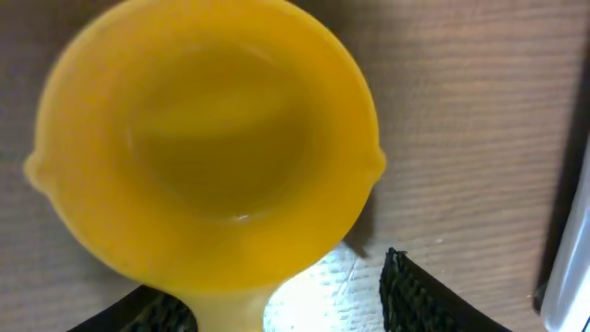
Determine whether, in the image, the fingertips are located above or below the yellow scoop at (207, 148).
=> below
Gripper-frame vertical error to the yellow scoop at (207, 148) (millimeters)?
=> up: 39 millimeters
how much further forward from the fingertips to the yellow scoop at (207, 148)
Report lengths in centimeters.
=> ~1.0 centimeters
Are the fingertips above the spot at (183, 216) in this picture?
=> no
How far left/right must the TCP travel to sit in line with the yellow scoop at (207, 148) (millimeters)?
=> left: 25 millimeters
